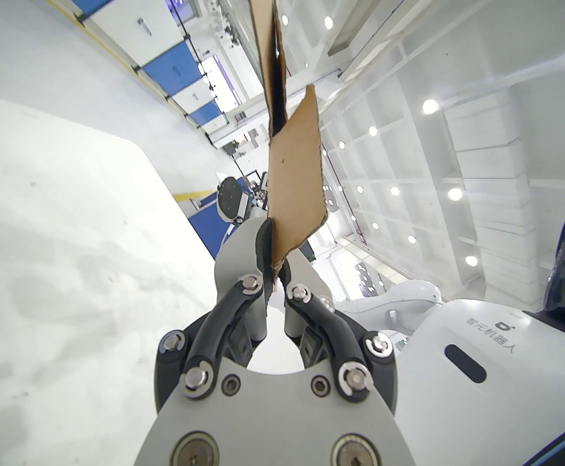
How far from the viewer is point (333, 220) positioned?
23.542 ft

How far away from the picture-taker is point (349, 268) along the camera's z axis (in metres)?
6.99

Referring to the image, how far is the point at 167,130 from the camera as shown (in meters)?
3.54

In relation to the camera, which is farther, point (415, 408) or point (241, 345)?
point (415, 408)

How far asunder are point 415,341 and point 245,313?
443 millimetres

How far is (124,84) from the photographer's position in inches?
106.54

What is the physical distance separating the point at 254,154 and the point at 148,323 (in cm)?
717.2

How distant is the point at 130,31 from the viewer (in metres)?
2.73

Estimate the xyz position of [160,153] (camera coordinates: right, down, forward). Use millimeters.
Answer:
(-1542, -1151, 2795)

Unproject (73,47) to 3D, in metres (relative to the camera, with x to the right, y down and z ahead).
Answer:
(-2.018, -1.912, 1.848)

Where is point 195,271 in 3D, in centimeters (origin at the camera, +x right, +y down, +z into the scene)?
(-22.2, 9.1, 58.8)

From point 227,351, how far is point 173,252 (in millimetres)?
517

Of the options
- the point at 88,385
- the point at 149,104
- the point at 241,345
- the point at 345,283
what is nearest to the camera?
the point at 241,345

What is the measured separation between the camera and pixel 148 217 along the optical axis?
49.9cm

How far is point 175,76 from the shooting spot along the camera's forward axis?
12.954 ft

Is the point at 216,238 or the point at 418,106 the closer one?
the point at 216,238

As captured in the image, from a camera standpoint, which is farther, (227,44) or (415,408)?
(227,44)

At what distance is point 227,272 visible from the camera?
10.2 centimetres

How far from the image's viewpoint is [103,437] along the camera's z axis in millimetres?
196

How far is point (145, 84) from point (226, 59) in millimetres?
3073

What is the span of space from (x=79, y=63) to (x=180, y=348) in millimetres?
3115

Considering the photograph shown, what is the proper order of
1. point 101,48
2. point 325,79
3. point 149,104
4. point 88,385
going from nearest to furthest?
point 88,385 < point 101,48 < point 149,104 < point 325,79
